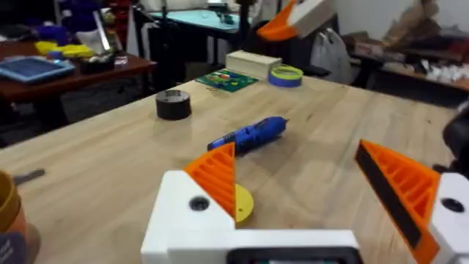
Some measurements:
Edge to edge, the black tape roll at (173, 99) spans 0.080 metres.
